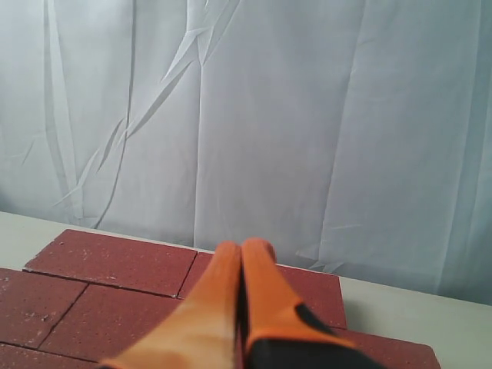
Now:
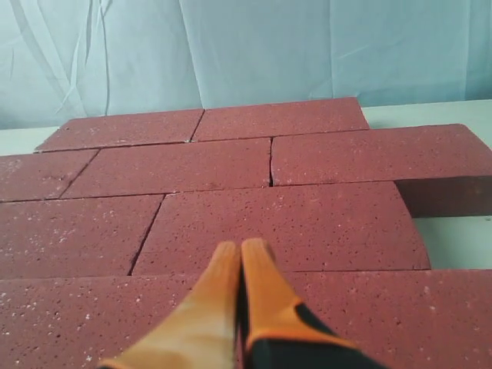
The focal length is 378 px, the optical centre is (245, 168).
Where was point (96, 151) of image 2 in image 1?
[84, 285]
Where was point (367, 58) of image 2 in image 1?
[355, 235]
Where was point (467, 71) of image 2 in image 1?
[443, 270]
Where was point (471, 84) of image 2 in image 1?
[445, 282]
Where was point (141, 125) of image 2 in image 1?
[133, 259]
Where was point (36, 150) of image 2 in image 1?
[26, 267]
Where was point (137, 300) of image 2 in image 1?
out of view
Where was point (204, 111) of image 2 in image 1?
[196, 254]
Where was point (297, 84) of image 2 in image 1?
[288, 239]
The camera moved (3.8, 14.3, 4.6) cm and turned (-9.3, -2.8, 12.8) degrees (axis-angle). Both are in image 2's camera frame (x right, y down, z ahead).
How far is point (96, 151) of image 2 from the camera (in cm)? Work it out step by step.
Same point in image 1: (84, 285)
Lens distortion: small
With the camera's turn undone = (84, 285) rotated by (9.3, 2.8, -12.8) degrees = (133, 248)
Shift in y = 248 − 151 = 97 px
Pixels from centre = 248 − 168 = 80 px
Depth = (focal length × move down − pixels from centre × move ahead) / shift = (378 × 14.3 − 80 × 4.6) / 97 = (5405.4 − 368) / 97 = 5037.4 / 97 = 51.9 cm
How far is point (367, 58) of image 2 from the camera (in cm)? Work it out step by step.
Same point in image 1: (355, 235)
Lens distortion: small
With the camera's turn undone = (355, 235) rotated by (9.3, 2.8, -12.8) degrees = (379, 146)
Shift in y = 146 − 58 = 88 px
Pixels from centre = 146 − 168 = -22 px
Depth = (focal length × move down − pixels from centre × move ahead) / shift = (378 × 14.3 − (-22) × 4.6) / 88 = (5405.4 − (-101.2)) / 88 = 5506.6 / 88 = 62.6 cm
